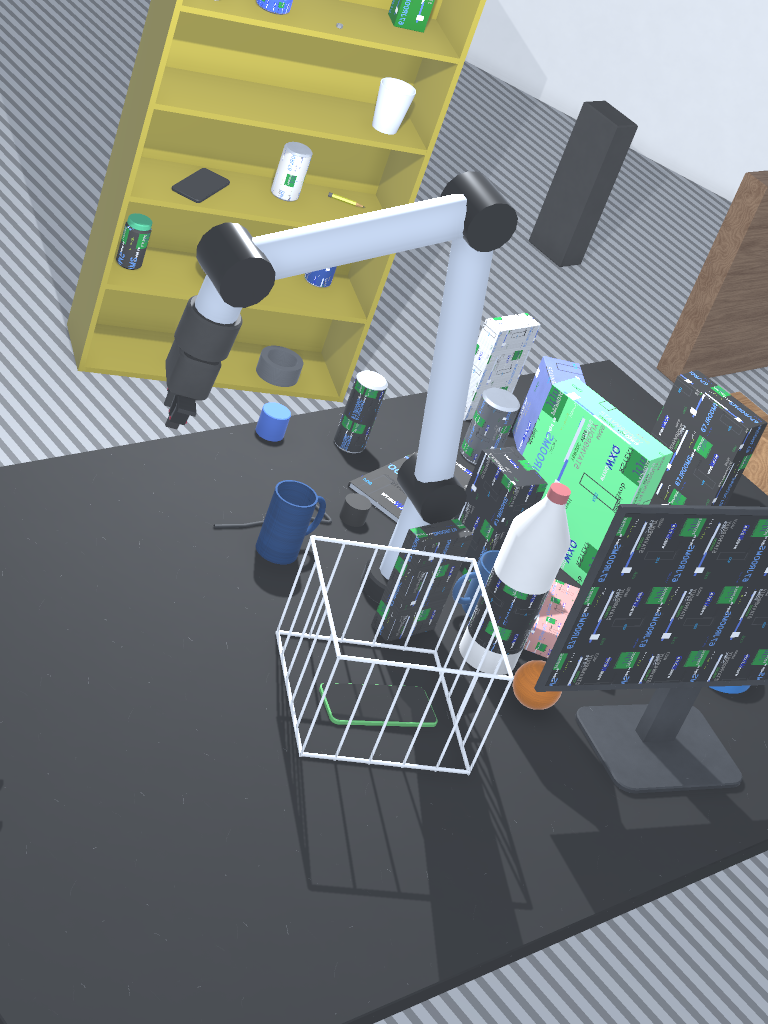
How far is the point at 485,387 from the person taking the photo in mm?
3501

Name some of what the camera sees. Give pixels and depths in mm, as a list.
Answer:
- cylinder (273, 421): 3264 mm
- box (420, 579): 2905 mm

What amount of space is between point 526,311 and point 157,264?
4.253 ft

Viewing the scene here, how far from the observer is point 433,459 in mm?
2886

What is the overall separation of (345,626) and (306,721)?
195mm

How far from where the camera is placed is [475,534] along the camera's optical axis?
3.118 m

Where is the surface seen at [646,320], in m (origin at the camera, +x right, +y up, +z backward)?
(0.749, 0.546, -5.811)

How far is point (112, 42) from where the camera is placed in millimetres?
6204

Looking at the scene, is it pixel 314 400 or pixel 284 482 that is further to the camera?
pixel 314 400

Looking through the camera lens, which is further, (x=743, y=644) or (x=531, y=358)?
(x=531, y=358)

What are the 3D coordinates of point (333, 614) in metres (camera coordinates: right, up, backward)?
(-0.074, -0.150, -2.971)

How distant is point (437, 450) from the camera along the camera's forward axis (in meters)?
2.874

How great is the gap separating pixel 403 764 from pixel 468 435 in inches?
32.41

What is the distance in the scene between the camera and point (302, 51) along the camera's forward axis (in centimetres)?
454.8

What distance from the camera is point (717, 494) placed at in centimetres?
344.3

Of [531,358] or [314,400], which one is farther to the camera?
[531,358]

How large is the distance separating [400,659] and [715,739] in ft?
1.588

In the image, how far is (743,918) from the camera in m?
3.893
